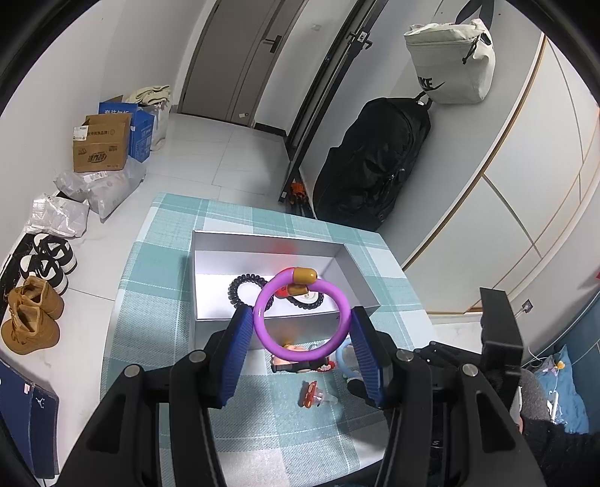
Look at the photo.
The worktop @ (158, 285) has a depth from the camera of 20.9 centimetres.
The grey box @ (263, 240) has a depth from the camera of 24.1 centimetres.
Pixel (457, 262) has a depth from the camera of 62.9 centimetres.
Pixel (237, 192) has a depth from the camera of 118.4 centimetres.
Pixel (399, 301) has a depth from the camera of 34.9 centimetres.
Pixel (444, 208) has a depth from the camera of 46.4 centimetres.
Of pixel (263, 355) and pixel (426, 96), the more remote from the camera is pixel (426, 96).
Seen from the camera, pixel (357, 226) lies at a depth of 63.5 centimetres.
